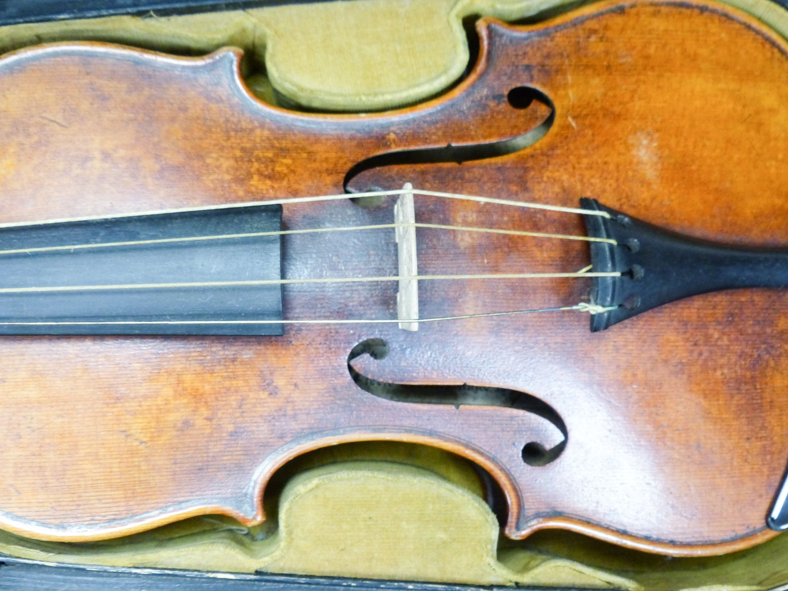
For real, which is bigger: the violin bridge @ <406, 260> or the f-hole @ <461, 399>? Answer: the f-hole
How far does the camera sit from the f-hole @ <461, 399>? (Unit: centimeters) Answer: 28.0 centimeters
